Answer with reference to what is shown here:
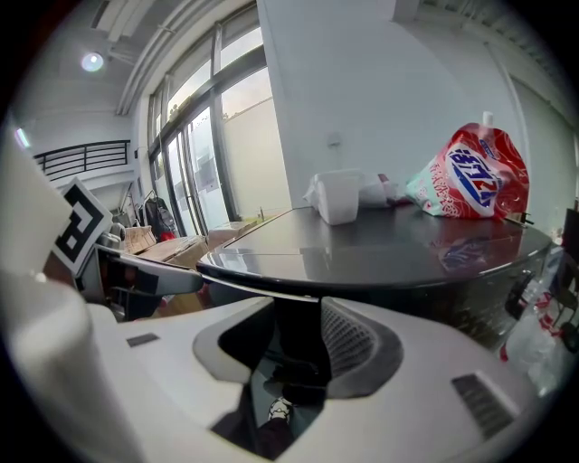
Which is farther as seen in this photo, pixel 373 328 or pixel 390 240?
pixel 390 240

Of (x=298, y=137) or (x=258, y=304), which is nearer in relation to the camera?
(x=258, y=304)

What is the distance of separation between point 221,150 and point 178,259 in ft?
5.13

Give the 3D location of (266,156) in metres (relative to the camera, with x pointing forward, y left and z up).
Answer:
(1.294, 0.301, 0.738)

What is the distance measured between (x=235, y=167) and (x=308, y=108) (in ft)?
3.54

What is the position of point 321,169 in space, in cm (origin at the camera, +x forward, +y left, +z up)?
(90.0, -18.1, 41.2)

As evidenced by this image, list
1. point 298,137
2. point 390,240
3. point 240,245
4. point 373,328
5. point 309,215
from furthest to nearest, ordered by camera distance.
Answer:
point 298,137 > point 309,215 > point 240,245 > point 390,240 > point 373,328

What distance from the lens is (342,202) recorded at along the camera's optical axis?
0.22 meters

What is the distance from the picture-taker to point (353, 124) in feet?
2.39

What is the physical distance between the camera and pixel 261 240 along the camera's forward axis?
23.4cm

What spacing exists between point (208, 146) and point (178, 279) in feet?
6.99

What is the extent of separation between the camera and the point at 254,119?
122.3 centimetres

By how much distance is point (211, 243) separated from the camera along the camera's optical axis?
4.348ft

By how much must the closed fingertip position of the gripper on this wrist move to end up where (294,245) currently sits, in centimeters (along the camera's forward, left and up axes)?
(8.2, -0.5, 2.9)

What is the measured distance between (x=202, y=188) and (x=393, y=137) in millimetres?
2329

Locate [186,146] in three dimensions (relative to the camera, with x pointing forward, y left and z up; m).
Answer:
(1.631, 1.739, 1.318)

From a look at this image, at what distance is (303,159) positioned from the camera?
921mm

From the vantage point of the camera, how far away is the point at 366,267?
0.11 metres

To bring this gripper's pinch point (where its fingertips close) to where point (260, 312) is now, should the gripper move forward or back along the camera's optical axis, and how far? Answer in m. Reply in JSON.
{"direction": "back", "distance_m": 0.027}

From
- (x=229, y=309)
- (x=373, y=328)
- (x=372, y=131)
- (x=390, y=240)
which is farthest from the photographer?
(x=372, y=131)

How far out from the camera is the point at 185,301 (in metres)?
0.40

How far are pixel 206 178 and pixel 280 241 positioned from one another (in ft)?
6.80

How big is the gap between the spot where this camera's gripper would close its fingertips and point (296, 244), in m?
0.09

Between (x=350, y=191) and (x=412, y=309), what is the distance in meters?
0.18

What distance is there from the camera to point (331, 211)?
9.00 inches

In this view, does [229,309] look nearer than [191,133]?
Yes

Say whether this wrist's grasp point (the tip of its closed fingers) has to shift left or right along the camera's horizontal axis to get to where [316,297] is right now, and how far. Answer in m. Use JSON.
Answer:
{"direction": "right", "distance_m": 0.024}
